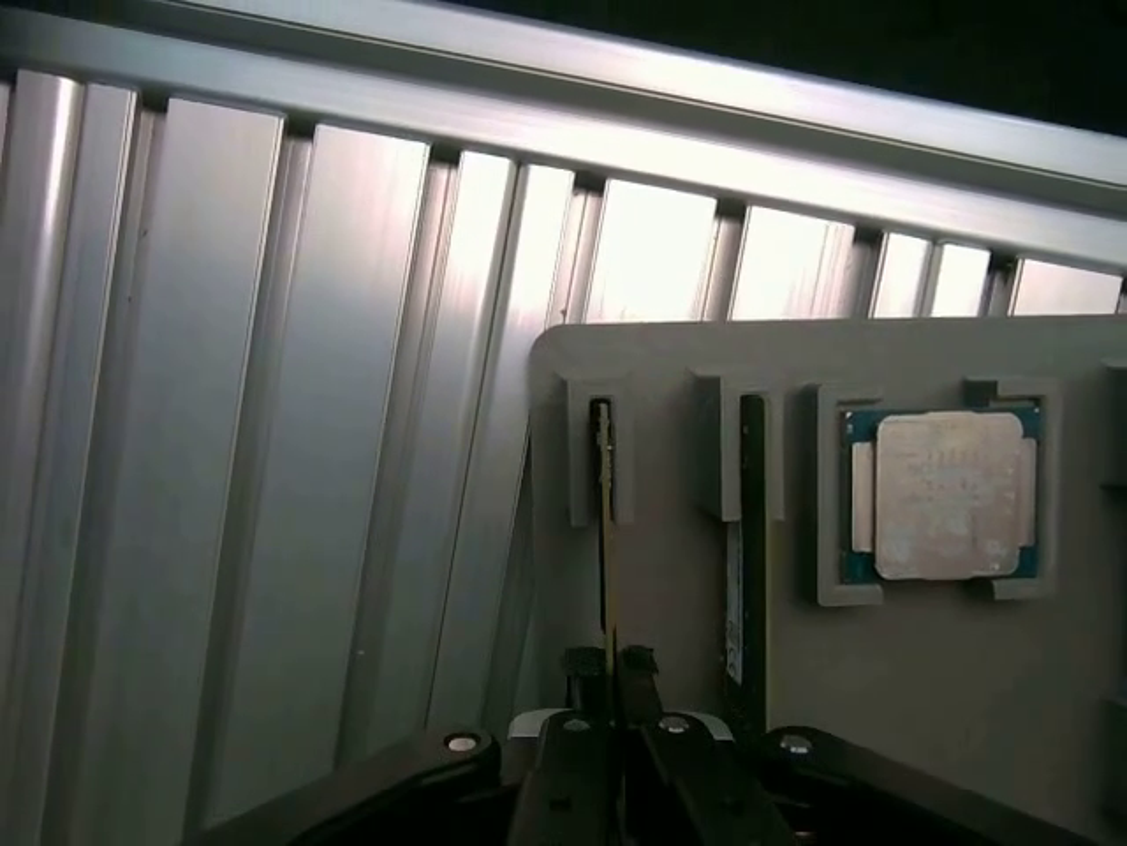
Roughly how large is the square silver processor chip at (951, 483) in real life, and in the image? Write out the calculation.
Physical size ≈ 4.3 cm
Endpoints: (951, 413), (951, 578)
Size in the image = 578 − 413 = 165 px
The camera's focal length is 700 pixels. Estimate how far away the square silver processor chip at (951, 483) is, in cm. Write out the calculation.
Depth = focal length × physical size ÷ size in the image = 700 × 4.3 ÷ 165 = 18.2 cm
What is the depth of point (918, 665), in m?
0.193
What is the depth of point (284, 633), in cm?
19.3
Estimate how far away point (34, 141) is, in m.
0.184
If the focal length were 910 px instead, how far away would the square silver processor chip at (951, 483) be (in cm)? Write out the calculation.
Depth = focal length × physical size ÷ size in the image = 910 × 4.3 ÷ 165 = 23.7 cm
